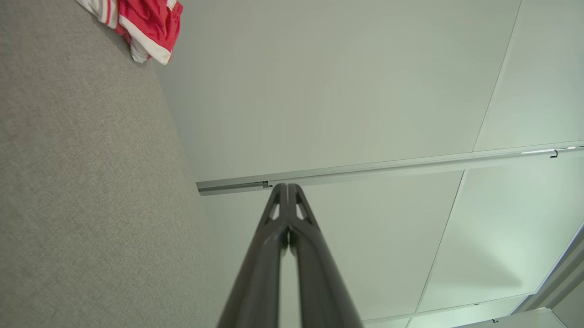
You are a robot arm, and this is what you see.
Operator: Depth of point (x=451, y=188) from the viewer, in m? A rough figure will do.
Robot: Roughly 0.94 meters.
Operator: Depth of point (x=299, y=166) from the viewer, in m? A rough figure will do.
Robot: Roughly 0.81 meters.
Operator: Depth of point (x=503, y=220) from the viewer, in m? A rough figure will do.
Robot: Roughly 1.07 meters.
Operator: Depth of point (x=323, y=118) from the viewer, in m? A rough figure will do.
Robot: Roughly 0.74 meters.
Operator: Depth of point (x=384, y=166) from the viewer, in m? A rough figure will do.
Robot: Roughly 0.85 meters.
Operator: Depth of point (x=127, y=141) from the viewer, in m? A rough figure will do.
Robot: Roughly 0.24 meters.
